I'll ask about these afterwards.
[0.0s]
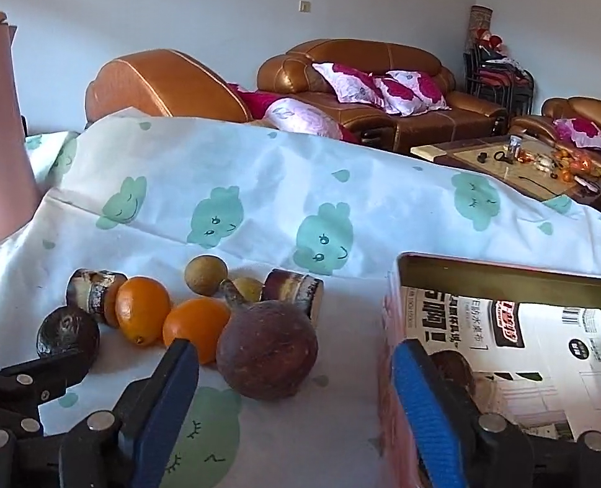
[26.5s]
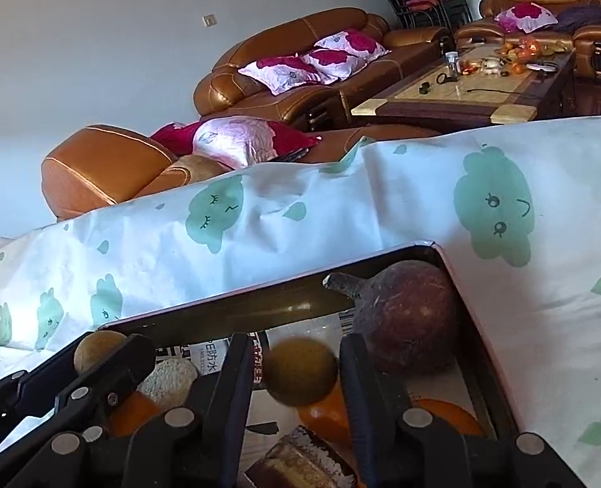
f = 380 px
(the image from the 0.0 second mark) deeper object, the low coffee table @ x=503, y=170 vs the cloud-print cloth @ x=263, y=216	low coffee table
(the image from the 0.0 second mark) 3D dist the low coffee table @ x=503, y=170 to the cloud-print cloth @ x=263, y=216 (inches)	60.7
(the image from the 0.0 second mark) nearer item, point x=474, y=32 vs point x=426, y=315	point x=426, y=315
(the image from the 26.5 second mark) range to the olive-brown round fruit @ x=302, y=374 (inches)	4.4
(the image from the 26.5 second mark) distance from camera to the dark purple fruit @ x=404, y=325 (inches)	5.5
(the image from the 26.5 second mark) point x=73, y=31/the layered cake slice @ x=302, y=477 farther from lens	point x=73, y=31
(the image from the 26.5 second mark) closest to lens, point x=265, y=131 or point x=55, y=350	point x=55, y=350
